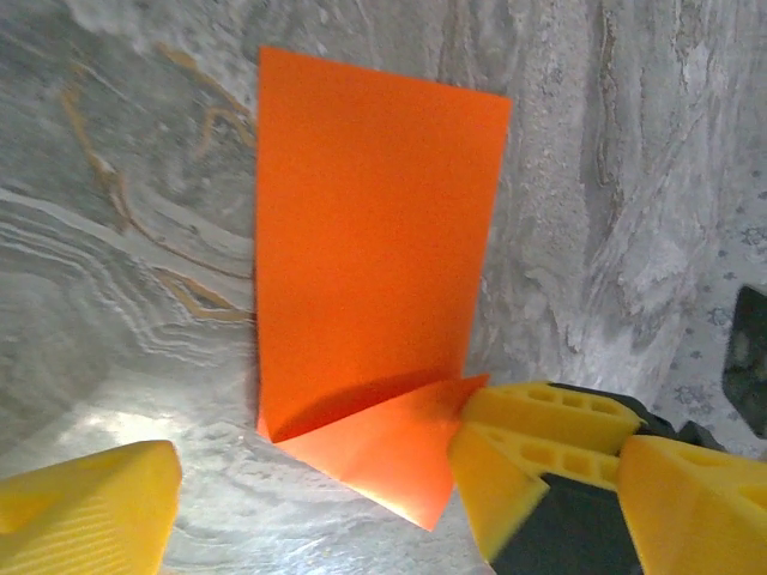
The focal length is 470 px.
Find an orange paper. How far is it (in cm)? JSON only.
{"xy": [379, 164], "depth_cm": 13.2}
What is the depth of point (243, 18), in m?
0.10
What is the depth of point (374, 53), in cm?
12.1
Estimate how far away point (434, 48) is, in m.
0.14
